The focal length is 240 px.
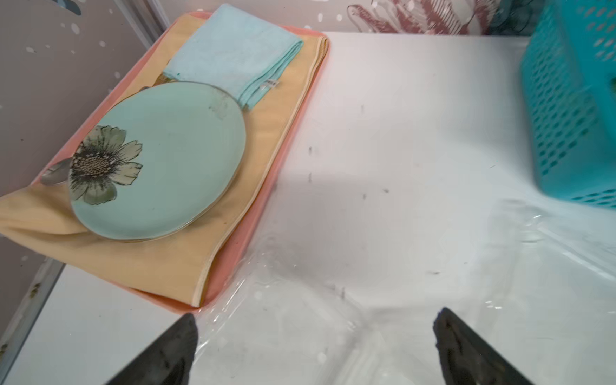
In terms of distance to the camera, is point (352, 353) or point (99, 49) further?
point (99, 49)

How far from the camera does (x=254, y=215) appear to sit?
24.6cm

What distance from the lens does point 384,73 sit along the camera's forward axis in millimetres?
328

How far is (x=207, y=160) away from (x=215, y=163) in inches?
0.46

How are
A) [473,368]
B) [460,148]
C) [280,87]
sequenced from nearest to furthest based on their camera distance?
[473,368]
[460,148]
[280,87]

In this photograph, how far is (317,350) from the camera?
7.79 inches

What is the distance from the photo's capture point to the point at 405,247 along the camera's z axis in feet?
0.746

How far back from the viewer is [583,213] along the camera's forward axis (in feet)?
0.746

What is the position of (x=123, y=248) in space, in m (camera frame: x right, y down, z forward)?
(-0.173, 0.049, 0.223)

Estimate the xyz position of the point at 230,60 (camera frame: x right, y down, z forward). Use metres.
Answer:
(-0.108, -0.172, 0.328)

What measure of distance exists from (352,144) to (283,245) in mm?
137

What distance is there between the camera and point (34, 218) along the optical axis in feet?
0.800

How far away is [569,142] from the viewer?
0.659ft

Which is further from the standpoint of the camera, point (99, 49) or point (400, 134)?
point (99, 49)

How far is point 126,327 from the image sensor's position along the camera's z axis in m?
0.216

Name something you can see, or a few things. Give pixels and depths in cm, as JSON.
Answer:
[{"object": "folded pale-blue cloth", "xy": [233, 49], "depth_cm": 33.4}, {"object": "salmon tray", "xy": [221, 278], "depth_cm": 21.8}, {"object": "yellow cloth", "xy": [138, 267], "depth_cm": 21.3}, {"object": "mint flower-painted plate", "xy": [180, 157], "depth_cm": 26.8}]

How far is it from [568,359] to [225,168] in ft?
1.106

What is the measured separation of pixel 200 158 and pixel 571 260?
1.234 feet
